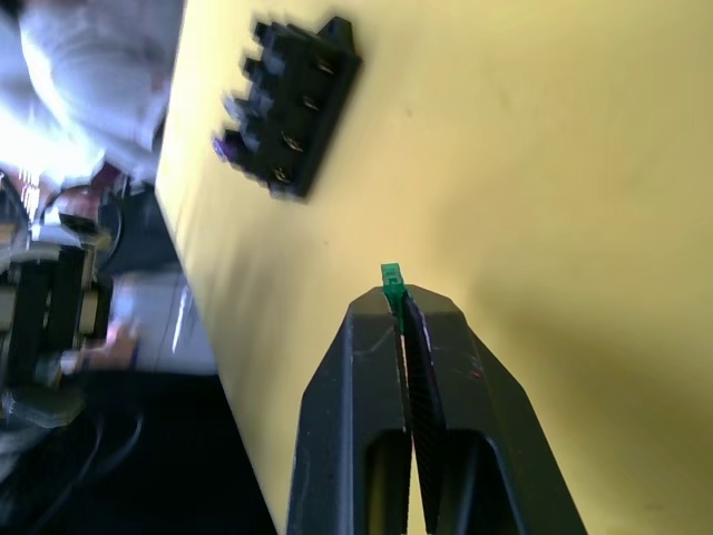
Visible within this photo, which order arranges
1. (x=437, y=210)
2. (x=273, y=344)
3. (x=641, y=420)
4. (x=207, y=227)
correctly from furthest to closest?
1. (x=207, y=227)
2. (x=273, y=344)
3. (x=437, y=210)
4. (x=641, y=420)

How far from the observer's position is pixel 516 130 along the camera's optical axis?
10.3 cm

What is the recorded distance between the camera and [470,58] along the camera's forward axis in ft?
0.386

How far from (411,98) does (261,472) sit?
186 millimetres

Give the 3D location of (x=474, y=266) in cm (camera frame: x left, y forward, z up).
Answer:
(-2.9, 11.0, 0.0)

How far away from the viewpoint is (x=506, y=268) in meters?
0.102

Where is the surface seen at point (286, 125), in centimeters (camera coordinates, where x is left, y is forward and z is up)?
(2.8, 17.4, 5.6)

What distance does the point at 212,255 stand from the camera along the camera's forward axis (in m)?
0.329

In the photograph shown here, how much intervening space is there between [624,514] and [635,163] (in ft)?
0.205

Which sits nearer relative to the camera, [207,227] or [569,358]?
[569,358]

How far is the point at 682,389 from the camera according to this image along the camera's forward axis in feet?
0.234

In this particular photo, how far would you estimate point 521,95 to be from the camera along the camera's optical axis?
0.103 metres

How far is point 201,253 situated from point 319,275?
210 mm

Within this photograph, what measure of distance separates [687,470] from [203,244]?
1.121 ft

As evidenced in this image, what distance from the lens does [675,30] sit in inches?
2.98

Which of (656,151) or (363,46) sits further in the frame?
(363,46)

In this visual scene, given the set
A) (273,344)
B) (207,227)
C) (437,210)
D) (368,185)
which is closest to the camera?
(437,210)

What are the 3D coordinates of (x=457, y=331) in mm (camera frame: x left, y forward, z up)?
(-17, 77, -11)

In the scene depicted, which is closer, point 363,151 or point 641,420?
point 641,420

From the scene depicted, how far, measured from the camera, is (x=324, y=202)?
0.182 metres

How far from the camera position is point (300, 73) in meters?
0.165

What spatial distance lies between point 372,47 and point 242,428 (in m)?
0.205
